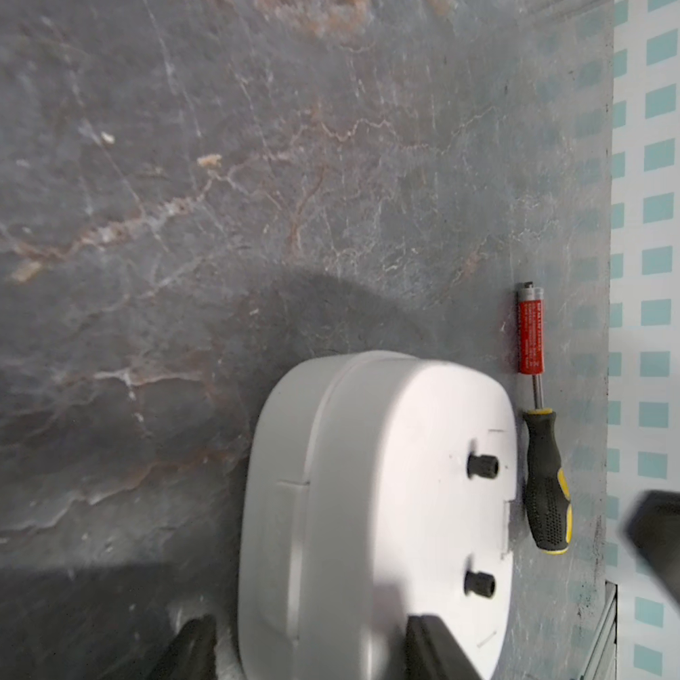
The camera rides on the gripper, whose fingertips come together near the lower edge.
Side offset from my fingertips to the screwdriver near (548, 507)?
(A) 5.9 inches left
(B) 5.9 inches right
B
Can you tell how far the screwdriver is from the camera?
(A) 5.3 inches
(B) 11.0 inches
B
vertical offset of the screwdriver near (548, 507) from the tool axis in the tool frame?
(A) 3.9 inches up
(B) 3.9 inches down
B
